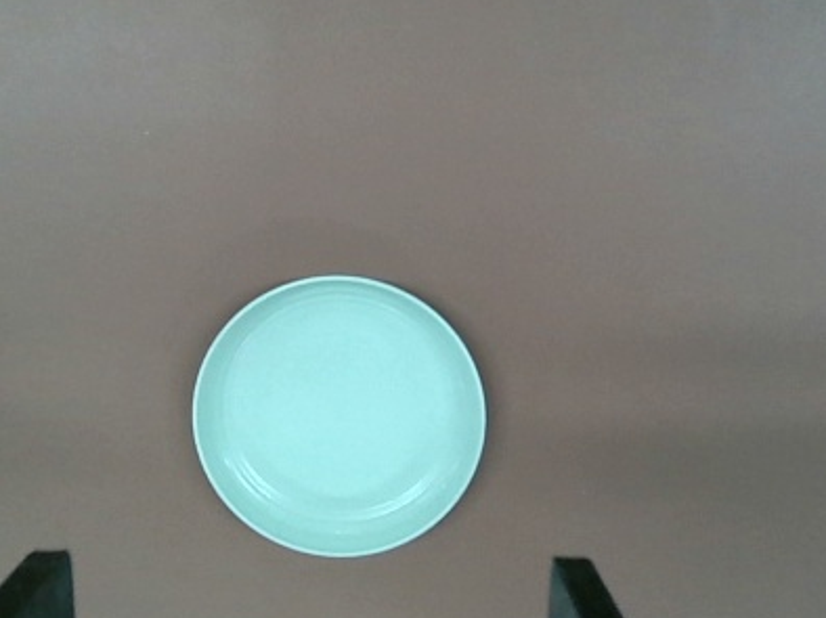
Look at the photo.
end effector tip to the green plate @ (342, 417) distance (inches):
16
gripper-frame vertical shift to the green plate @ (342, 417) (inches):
3 down
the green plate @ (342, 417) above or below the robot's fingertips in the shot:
above
